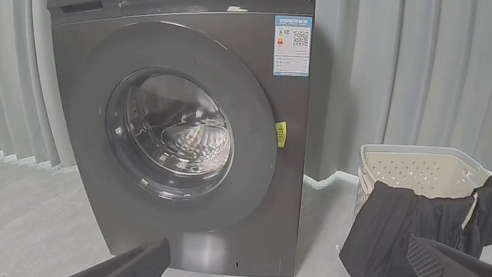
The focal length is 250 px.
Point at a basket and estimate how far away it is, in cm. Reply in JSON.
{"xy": [431, 171], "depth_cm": 80.0}
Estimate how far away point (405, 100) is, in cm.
109.6
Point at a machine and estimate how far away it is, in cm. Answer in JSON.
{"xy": [182, 52], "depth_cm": 42.9}
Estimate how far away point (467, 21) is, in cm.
94.5
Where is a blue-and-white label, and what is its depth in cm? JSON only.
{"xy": [291, 31], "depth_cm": 45.0}
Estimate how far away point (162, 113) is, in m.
0.586
